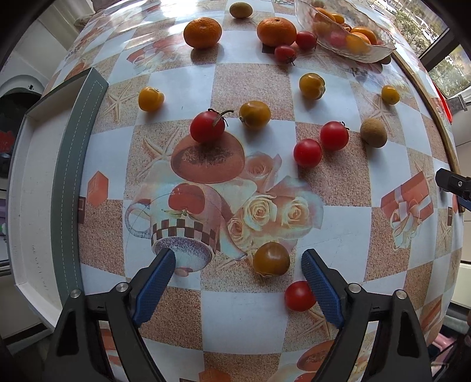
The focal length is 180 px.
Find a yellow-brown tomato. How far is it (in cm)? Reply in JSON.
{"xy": [271, 259], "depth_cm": 10.1}
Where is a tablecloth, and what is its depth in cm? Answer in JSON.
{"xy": [244, 308], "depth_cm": 11.4}
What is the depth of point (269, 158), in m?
0.123
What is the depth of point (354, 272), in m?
0.114
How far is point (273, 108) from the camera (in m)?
0.126
